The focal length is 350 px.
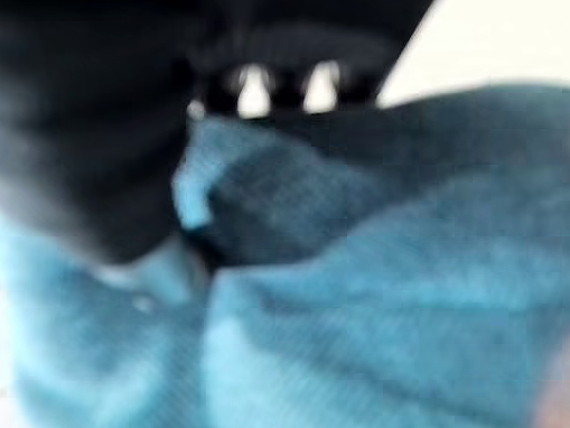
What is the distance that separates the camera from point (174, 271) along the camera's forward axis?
0.278ft

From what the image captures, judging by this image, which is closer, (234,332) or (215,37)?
(215,37)

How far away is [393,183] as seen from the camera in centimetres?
10.0

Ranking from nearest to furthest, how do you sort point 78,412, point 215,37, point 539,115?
point 215,37, point 78,412, point 539,115

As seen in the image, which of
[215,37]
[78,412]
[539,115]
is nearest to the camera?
[215,37]

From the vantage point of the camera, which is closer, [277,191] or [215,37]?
[215,37]

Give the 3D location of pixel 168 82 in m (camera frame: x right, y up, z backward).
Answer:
(-0.020, 0.023, -0.061)

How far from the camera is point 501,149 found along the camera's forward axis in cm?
11.6

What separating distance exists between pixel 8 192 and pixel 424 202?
0.323 ft

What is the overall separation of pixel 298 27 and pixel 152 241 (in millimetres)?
55

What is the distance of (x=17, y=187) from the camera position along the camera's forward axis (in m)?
0.058

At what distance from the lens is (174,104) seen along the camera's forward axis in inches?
2.51

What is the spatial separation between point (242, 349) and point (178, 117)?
5.8cm

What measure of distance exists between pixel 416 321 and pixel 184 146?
0.230 feet

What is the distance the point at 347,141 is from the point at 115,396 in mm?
92

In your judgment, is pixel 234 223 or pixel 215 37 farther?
pixel 234 223

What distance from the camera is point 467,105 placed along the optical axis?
118 millimetres

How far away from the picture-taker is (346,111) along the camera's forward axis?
0.102 metres

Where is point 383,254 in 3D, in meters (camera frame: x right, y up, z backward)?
(0.026, -0.011, -0.096)

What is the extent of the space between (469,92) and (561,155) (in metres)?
0.033

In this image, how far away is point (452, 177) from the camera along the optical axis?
0.364 ft

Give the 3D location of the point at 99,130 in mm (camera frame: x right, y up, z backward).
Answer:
(-30, 13, -55)

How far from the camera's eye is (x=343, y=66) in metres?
0.097
